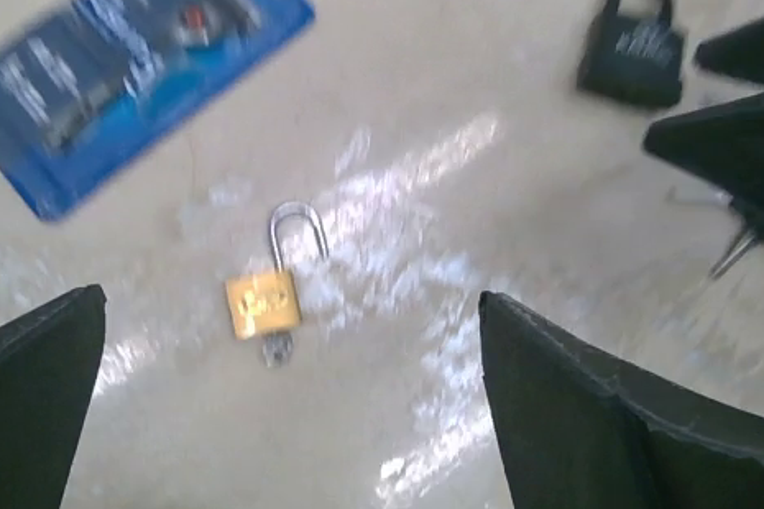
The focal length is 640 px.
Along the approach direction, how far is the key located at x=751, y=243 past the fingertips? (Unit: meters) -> The along-axis distance from the fingertips to the key located at x=751, y=243 works out to 0.148 m.
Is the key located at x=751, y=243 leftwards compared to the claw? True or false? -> False.
